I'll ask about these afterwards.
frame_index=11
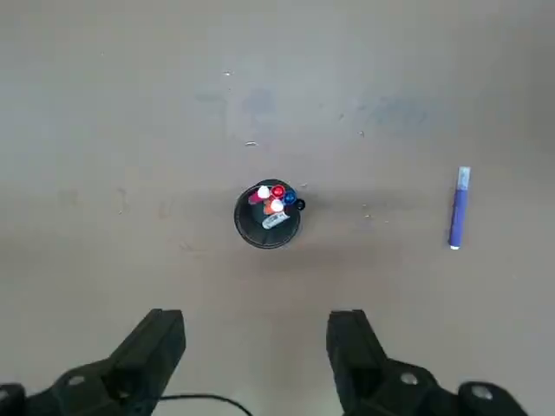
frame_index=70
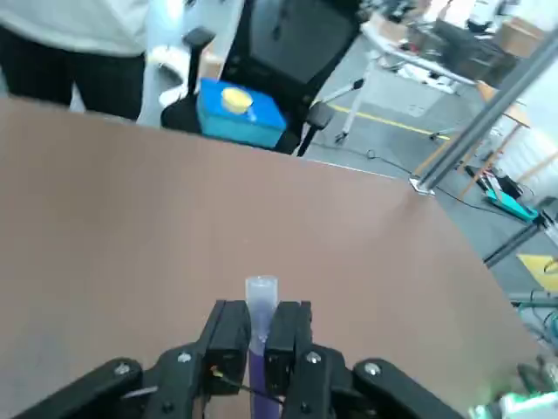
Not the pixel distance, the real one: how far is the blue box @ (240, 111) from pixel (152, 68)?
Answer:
140.7 centimeters
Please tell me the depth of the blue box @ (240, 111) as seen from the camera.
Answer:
127.4 centimeters
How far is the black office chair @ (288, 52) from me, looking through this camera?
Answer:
140.3 centimeters
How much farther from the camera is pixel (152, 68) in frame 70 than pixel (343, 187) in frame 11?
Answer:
177.0 centimeters
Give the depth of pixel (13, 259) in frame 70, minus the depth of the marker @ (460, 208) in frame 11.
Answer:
-10.2 centimeters
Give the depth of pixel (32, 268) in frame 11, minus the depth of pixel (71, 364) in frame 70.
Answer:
22.1 centimeters
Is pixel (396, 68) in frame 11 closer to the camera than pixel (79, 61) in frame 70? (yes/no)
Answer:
yes
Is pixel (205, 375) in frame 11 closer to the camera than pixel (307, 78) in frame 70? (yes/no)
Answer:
yes
